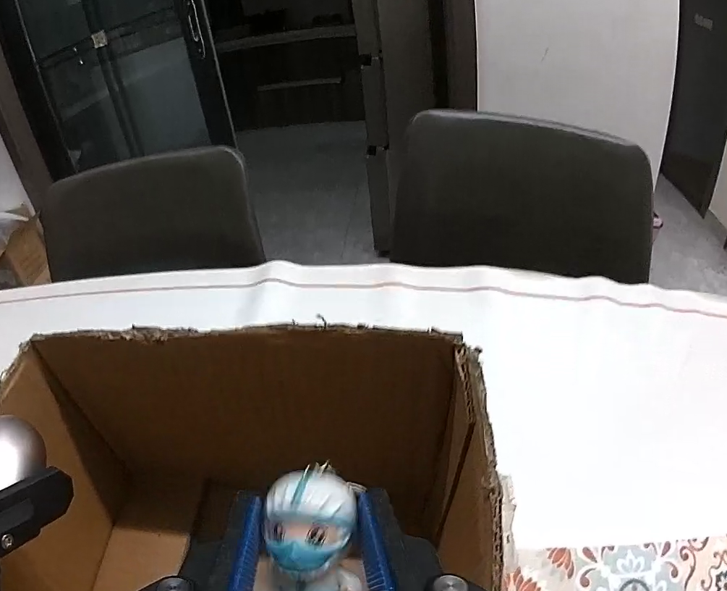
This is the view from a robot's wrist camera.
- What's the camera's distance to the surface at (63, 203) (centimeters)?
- The camera is 55.0 cm from the surface at (63, 203).
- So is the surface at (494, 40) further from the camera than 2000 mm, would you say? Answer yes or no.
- No
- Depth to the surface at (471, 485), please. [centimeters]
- 14.7 cm.
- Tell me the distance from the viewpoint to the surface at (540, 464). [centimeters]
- Its depth is about 28.4 cm.
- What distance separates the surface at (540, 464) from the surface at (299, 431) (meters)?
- Around 0.179 m.
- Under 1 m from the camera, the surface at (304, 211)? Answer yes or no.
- No
